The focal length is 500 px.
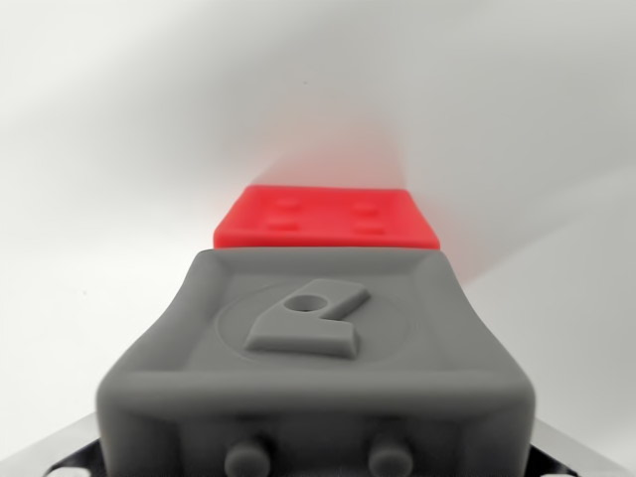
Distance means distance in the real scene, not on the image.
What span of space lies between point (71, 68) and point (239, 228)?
8.3 centimetres

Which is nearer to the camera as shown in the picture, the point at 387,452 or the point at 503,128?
the point at 387,452

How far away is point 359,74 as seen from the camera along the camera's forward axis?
0.512 feet

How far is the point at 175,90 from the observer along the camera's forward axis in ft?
0.517

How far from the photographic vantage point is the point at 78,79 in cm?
15.7

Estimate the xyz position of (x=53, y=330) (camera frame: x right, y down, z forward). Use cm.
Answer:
(-9.9, 3.3, 18.4)

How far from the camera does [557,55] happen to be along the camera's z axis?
154mm

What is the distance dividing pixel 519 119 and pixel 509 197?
0.025 m

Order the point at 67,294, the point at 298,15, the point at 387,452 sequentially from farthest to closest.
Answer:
the point at 67,294
the point at 298,15
the point at 387,452

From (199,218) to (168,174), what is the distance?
1.7 centimetres

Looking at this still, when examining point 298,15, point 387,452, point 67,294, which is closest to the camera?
point 387,452

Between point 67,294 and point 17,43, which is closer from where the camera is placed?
point 17,43

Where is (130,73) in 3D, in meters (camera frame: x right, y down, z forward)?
(-0.060, -0.051, 0.156)

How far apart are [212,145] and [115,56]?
0.038 metres

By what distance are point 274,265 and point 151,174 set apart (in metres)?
0.084

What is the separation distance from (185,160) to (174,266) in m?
0.038

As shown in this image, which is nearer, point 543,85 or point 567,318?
point 543,85

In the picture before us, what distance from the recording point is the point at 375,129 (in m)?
0.161

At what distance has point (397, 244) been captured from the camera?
120mm

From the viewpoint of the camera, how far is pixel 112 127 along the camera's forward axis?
16.1cm

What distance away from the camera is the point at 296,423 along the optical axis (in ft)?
0.224

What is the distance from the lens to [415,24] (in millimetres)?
152

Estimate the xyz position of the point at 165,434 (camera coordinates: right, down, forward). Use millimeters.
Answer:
(-22, 26, 68)
